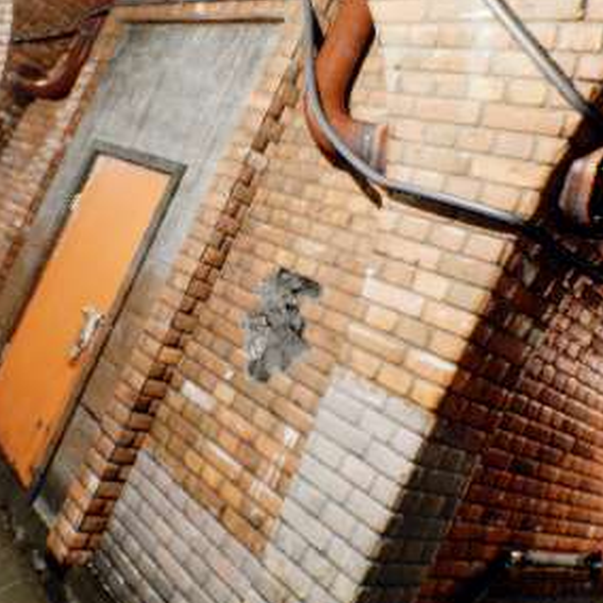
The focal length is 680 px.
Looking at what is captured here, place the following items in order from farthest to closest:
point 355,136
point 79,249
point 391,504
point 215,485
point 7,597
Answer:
point 79,249 → point 7,597 → point 215,485 → point 355,136 → point 391,504

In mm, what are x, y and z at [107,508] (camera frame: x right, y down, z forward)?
(-1046, 1080, 3690)

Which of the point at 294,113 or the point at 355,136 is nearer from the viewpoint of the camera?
the point at 355,136

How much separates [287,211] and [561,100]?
157 centimetres

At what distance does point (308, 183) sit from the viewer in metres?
3.47

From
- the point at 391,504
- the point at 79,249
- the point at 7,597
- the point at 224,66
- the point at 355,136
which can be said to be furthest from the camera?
the point at 79,249

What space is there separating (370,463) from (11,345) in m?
3.27

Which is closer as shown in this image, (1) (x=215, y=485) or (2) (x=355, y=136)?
(2) (x=355, y=136)

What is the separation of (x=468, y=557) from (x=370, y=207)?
68.9 inches

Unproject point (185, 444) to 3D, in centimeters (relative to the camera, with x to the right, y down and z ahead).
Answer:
(-60, 71, 351)

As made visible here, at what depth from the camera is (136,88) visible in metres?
4.73

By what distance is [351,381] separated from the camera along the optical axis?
272cm

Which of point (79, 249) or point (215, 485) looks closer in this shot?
point (215, 485)

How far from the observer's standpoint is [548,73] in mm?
2214

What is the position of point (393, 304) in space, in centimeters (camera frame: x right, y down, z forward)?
(35, 0, 266)

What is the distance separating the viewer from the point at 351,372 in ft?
8.96

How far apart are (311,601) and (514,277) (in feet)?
4.53

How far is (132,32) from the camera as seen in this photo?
5026 mm

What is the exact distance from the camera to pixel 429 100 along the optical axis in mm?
2622

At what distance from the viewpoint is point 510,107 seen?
7.83 feet

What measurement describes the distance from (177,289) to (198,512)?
3.67 feet

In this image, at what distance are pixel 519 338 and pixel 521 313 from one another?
0.39 feet

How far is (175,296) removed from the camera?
3634mm
